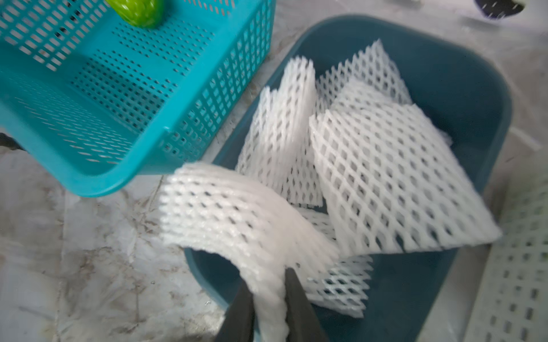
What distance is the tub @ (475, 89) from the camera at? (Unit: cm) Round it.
15 centimetres
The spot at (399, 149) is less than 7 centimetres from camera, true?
no
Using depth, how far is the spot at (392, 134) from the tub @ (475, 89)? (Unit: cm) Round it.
8 centimetres
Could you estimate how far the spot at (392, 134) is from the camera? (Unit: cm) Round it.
13 centimetres
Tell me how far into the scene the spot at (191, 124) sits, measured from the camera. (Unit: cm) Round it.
17 centimetres
